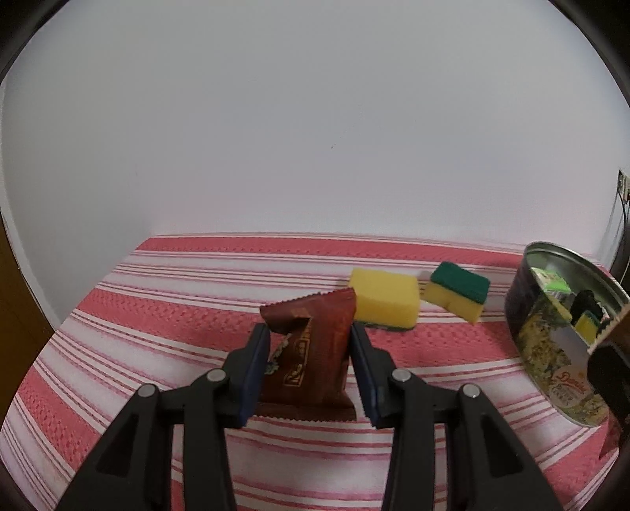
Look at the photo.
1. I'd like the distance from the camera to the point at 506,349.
170 millimetres
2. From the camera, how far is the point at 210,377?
72 millimetres
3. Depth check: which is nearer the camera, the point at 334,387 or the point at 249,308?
the point at 334,387
